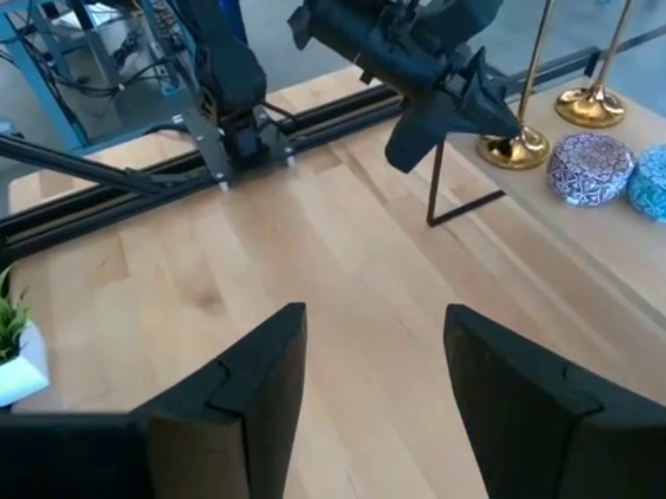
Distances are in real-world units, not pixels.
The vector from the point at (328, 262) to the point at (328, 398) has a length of 171 millimetres.
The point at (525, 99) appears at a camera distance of 407 millimetres.
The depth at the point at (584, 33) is 2602 millimetres.
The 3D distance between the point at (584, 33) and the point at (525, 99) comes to 2790 millimetres.
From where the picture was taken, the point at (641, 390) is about 416 millimetres away.
